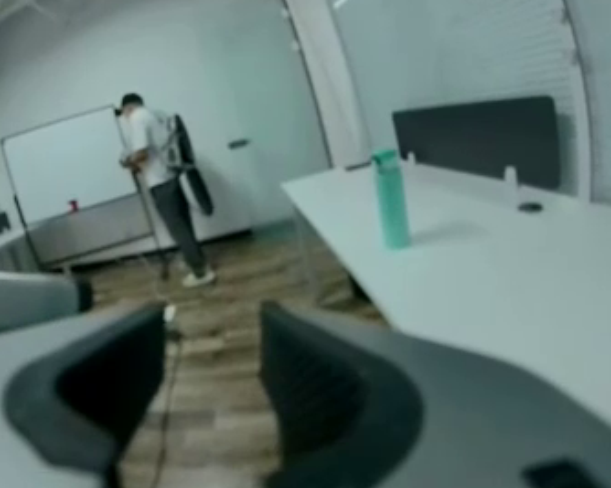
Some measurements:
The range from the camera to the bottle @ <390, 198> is 0.63 m.
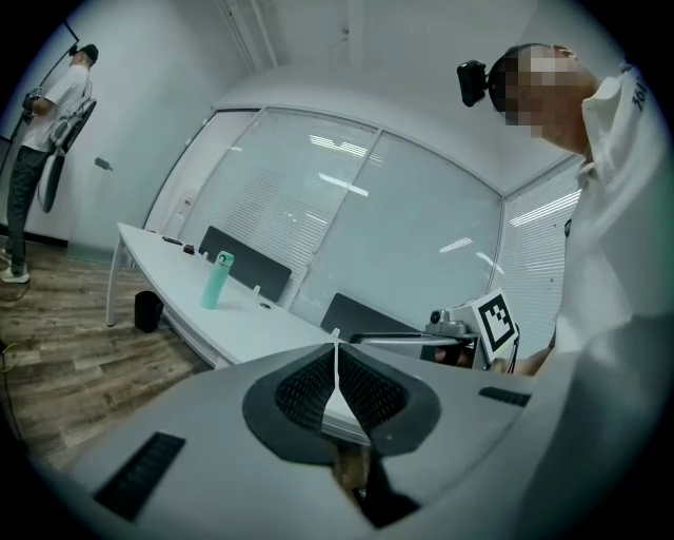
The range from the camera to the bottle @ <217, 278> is 0.51 m.
